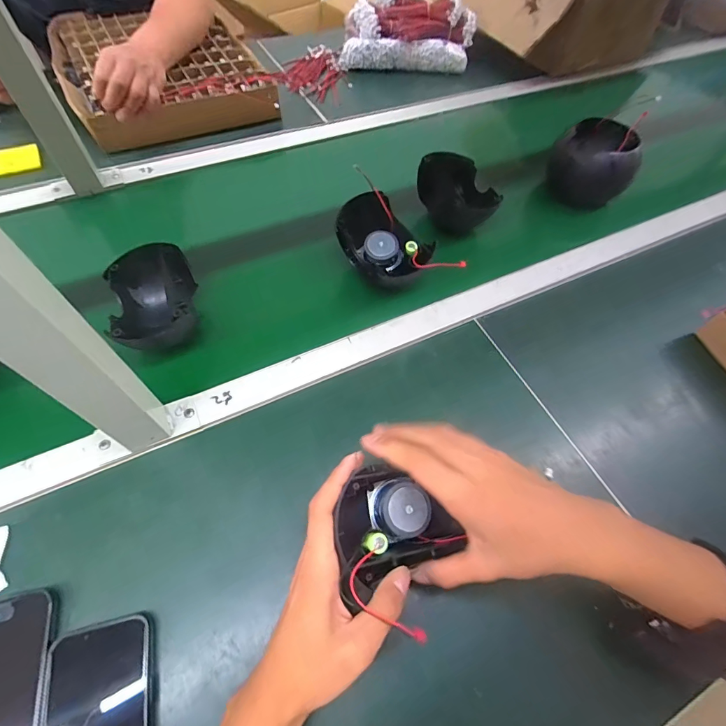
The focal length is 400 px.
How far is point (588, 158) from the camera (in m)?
0.602
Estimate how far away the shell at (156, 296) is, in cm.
44.8
